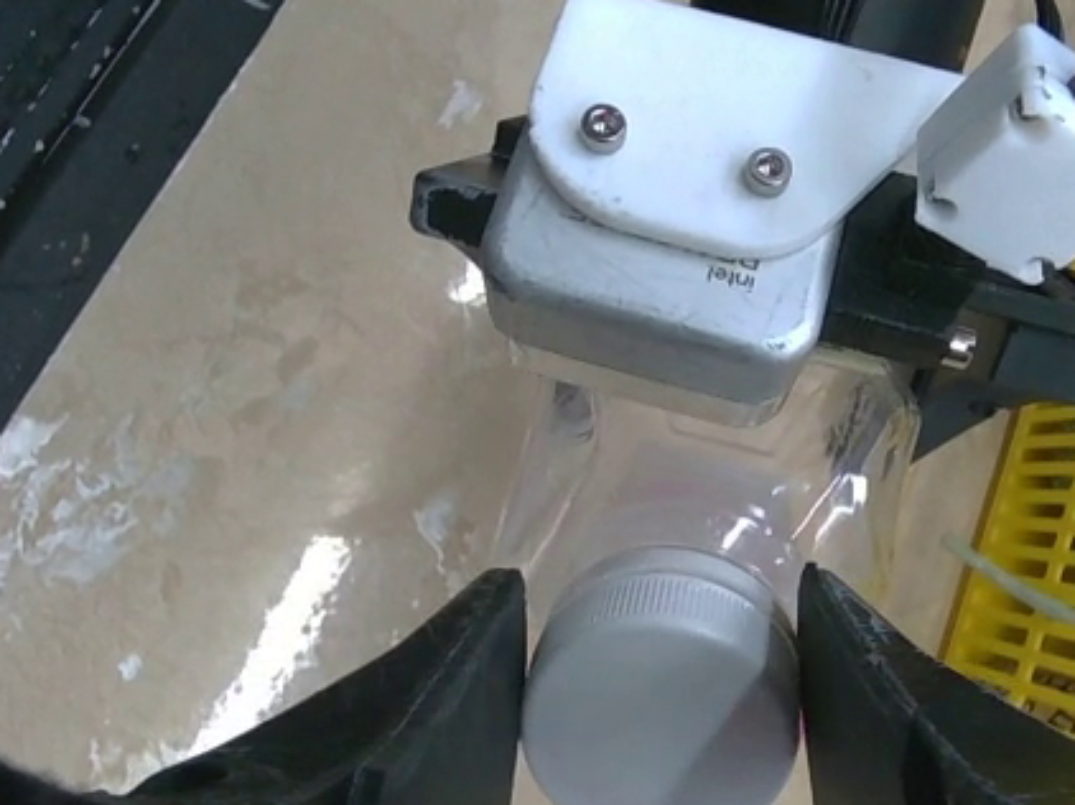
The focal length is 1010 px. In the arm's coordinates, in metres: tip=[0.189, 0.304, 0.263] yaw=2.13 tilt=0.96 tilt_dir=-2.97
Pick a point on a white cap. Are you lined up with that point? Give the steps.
White cap: pixel (663, 712)
Where the gripper would land if lowered vertically: (660, 592)
Gap right in the image ≈ -0.005 m
Gap up in the image ≈ -0.014 m
Image right, in the arm's axes = (cos(yaw), sin(yaw)) = (cos(2.13), sin(2.13)) = (-0.531, 0.848)
Image up, in the arm's axes = (-sin(yaw), cos(yaw)) = (-0.848, -0.531)
Move = gap right × image right + gap up × image up = -0.005 × (-0.531, 0.848) + (-0.014) × (-0.848, -0.531) = (0.015, 0.003) m
Target = tip + move = (0.189, 0.304) + (0.015, 0.003) = (0.204, 0.307) m
Length of the move = √(0.015² + 0.003²) = 0.015 m
Lined up (within 0.02 m)? 0.015 < 0.02, so yes
